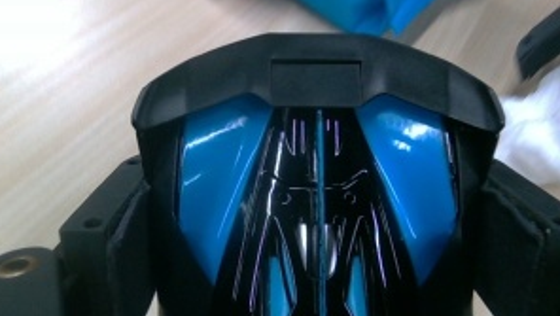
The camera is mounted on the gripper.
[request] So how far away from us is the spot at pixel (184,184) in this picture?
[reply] 3.0 in
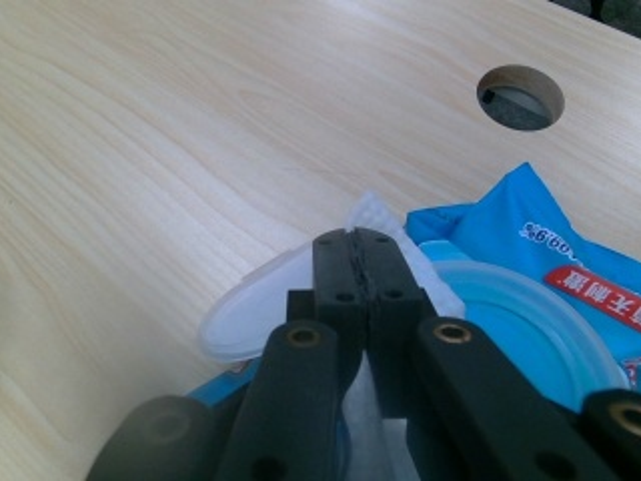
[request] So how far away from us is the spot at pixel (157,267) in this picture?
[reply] 8.5 in
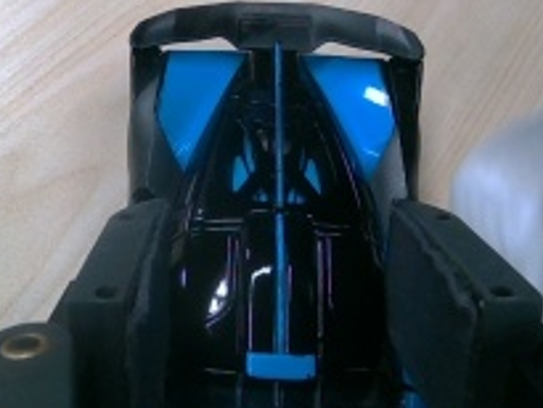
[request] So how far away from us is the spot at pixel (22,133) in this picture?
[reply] 6.1 in
